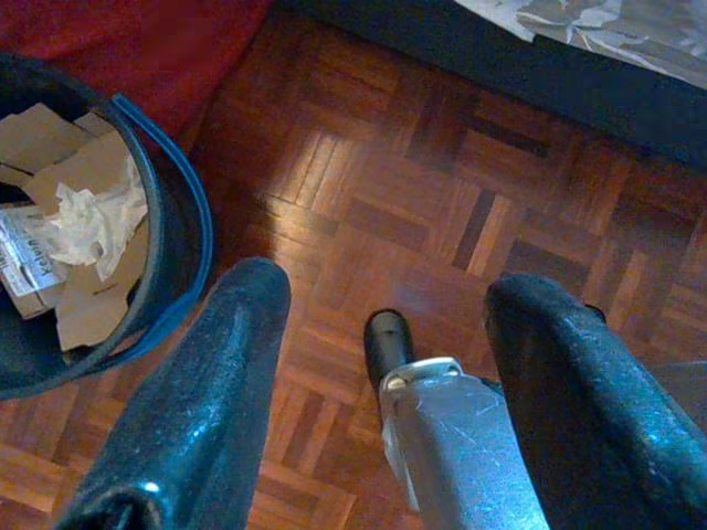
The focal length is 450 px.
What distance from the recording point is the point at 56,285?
1.700ft

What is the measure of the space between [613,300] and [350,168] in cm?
43.5

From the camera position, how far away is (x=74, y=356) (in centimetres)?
46.7

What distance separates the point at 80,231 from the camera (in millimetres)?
513

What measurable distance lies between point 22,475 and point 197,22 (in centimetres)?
68.7

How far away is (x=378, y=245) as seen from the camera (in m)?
0.650

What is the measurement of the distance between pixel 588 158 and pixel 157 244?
1.949ft

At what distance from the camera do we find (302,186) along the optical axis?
2.125ft

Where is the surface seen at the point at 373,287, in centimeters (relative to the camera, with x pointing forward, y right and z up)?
(65.1, 3.0, -3.3)

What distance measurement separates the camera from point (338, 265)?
0.651 m

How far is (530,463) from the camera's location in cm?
8.1

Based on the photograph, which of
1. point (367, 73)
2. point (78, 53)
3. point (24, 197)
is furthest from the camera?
point (367, 73)

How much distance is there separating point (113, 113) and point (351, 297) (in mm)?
383

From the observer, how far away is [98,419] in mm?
656

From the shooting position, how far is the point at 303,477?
2.174 ft

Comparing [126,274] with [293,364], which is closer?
[126,274]

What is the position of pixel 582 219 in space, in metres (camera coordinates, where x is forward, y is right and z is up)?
(0.656, 0.337, 0.067)

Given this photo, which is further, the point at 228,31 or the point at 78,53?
the point at 228,31

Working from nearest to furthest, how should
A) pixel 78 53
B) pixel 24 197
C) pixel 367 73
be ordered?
pixel 78 53, pixel 24 197, pixel 367 73

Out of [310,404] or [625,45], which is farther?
[310,404]

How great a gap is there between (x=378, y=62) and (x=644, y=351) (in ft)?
1.895

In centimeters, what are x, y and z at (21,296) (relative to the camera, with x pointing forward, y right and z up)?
(49.8, -36.7, -3.5)

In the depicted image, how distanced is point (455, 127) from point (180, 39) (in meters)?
0.374
